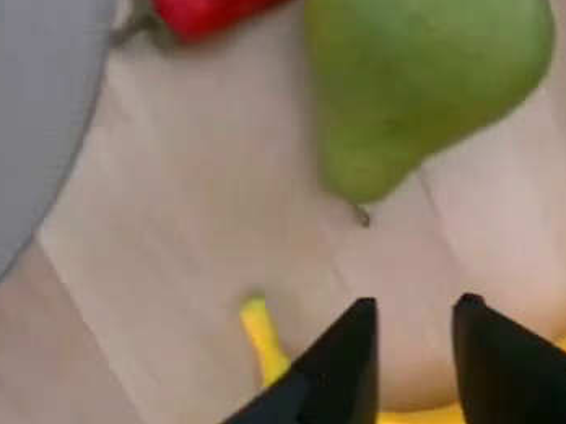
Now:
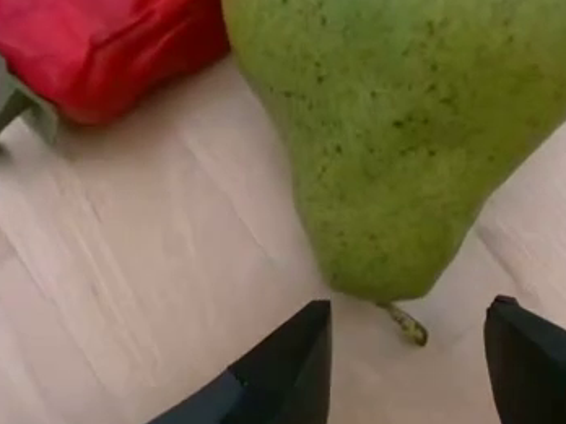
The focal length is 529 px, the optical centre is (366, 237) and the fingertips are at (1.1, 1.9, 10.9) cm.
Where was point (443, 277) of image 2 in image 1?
[389, 195]
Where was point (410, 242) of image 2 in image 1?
[378, 177]
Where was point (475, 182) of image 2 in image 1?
[421, 154]
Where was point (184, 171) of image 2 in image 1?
[243, 82]
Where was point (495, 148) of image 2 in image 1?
[437, 141]
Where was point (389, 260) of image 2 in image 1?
[363, 184]
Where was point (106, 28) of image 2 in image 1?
out of view
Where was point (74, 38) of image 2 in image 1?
out of view
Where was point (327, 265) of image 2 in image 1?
[327, 177]
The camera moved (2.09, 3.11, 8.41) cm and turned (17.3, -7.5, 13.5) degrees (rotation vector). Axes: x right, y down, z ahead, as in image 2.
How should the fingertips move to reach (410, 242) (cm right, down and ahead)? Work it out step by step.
Same point in image 1: (378, 177)
Lens distortion: small
With the camera's turn undone = (378, 177) rotated by (-17.3, 7.5, -13.5) degrees = (453, 328)
Shift in y = 328 - 242 = 86 px
Pixels from centre = 328 - 237 = 91 px
Depth = (focal length * move down - pixels from centre * move ahead) / shift = (529 * 3.11 - 91 * 8.41) / 86 = (1645.19 - 765.31) / 86 = 879.88 / 86 = 10.2 cm
Right of the camera = (x - centre x) * depth / focal length = (410 - 366) * 10.2 / 529 = 0.8 cm
Down from the camera = (y - centre y) * depth / focal length = (242 - 237) * 10.2 / 529 = 0.1 cm
Offset = (right, down, depth) - fingertips = (0.8, 0.1, 10.2) - (1.1, 1.9, 10.9) = (-0.3, -1.8, -0.7) cm
Between the fingers? no
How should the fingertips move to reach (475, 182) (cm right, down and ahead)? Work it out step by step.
Same point in image 1: (421, 154)
Lens distortion: small
With the camera's turn undone = (421, 154) rotated by (-17.3, 7.5, -13.5) degrees = (489, 295)
Shift in y = 295 - 182 = 113 px
Pixels from centre = 295 - 237 = 58 px
Depth = (focal length * move down - pixels from centre * move ahead) / shift = (529 * 3.11 - 58 * 8.41) / 113 = (1645.19 - 487.78) / 113 = 1157.41 / 113 = 10.2 cm
Right of the camera = (x - centre x) * depth / focal length = (475 - 366) * 10.2 / 529 = 2.1 cm
Down from the camera = (y - centre y) * depth / focal length = (182 - 237) * 10.2 / 529 = -1.1 cm
Offset = (right, down, depth) - fingertips = (2.1, -1.1, 10.2) - (1.1, 1.9, 10.9) = (1.0, -3.0, -0.7) cm
Between the fingers? no
